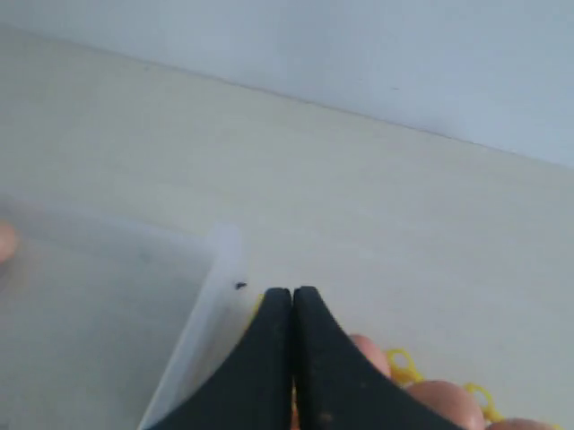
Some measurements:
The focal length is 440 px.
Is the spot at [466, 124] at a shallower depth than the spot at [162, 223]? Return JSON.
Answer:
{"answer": false}
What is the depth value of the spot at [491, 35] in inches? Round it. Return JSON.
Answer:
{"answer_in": 14}
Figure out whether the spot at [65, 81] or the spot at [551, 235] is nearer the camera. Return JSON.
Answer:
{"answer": "spot at [551, 235]"}
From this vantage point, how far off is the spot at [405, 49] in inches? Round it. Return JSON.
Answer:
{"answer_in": 16}
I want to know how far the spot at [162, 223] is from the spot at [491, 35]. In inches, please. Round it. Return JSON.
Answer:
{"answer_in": 12}
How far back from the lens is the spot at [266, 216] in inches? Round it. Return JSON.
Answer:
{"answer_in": 15}
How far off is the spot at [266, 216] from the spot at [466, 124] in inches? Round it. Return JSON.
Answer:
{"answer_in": 9}
